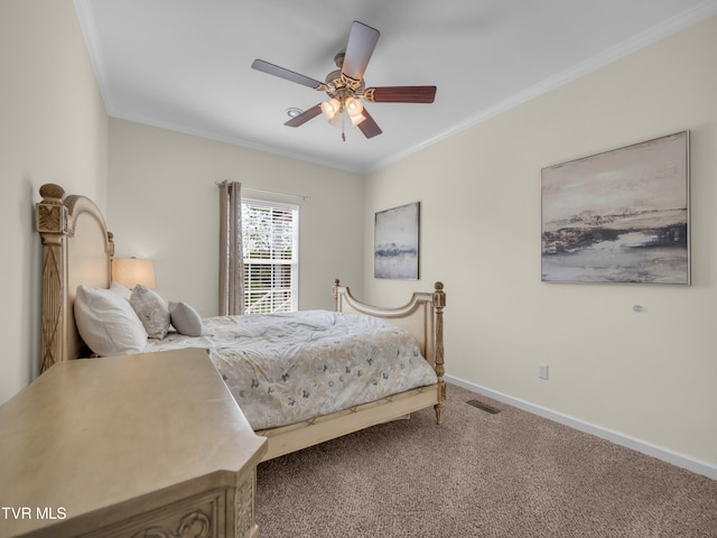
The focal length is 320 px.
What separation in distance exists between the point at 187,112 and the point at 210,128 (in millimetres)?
343

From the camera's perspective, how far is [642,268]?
82.7 inches

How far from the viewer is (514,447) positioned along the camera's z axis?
7.07 feet

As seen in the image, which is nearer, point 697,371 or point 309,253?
point 697,371

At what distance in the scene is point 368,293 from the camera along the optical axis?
471 cm

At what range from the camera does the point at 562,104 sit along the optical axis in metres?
2.56

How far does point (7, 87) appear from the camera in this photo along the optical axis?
1.04 m

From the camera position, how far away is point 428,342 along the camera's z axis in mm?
2434

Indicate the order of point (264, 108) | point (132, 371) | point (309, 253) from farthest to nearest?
point (309, 253) > point (264, 108) > point (132, 371)

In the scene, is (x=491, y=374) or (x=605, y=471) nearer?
(x=605, y=471)

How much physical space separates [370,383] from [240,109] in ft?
8.96

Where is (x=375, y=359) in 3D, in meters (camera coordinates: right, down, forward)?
(0.12, 0.61, 2.18)

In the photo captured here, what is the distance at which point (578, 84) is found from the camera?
2.46 metres

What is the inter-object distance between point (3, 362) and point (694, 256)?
3.26 metres

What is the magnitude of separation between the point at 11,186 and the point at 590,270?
3137mm

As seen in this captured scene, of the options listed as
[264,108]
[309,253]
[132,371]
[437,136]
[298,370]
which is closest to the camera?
[132,371]

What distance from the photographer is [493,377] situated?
3051 millimetres

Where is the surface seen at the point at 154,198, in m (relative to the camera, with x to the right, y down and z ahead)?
(-2.09, -0.72, 3.29)

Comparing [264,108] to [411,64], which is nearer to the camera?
[411,64]

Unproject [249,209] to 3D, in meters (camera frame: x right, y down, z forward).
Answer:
(-1.33, -0.73, 3.93)

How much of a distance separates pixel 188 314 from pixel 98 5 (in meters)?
1.93

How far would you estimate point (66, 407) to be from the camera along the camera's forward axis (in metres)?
0.71

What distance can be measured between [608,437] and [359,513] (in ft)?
6.22
